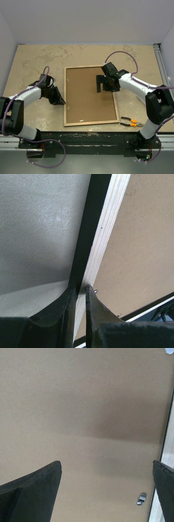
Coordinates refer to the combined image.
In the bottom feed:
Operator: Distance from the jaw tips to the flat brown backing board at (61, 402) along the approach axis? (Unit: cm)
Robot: 7
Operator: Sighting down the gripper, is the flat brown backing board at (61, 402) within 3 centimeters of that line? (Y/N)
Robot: N
